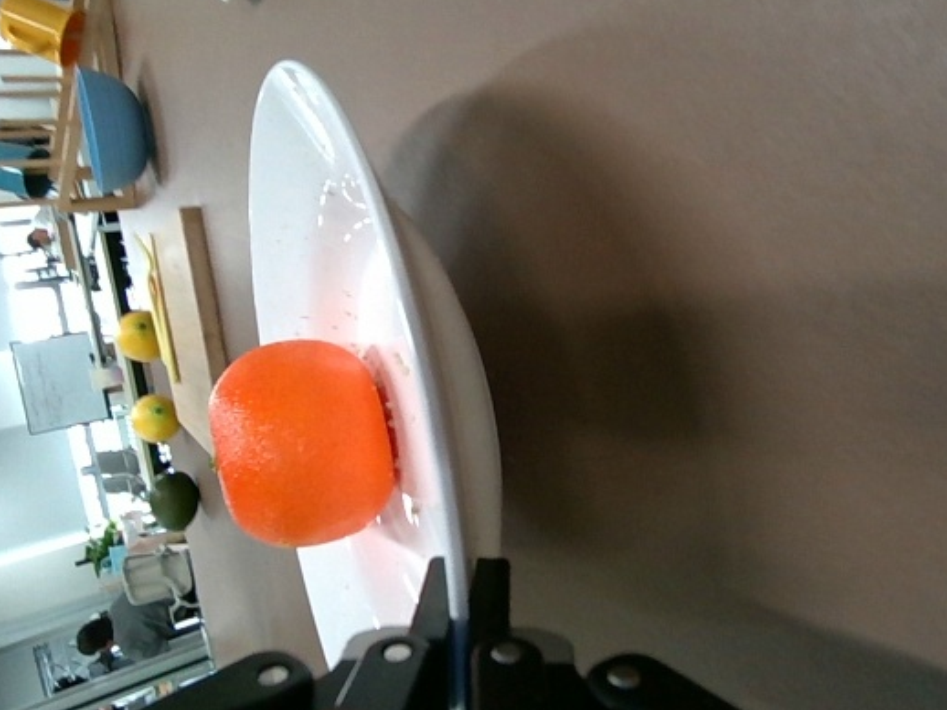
(1) From the plate at (346, 273) to the orange at (298, 416): what is the 3D move in camera-relative left/right, up/down and forward/back?
Options: left 0.7 cm, then down 4.7 cm, then back 3.3 cm | left 0.7 cm, then up 4.7 cm, then back 3.3 cm
Solution: left 0.7 cm, then down 4.7 cm, then back 3.3 cm
(2) Is the orange at (298, 416) small enough across to fit between gripper fingers set to 10 cm?
Options: No | Yes
Solution: Yes
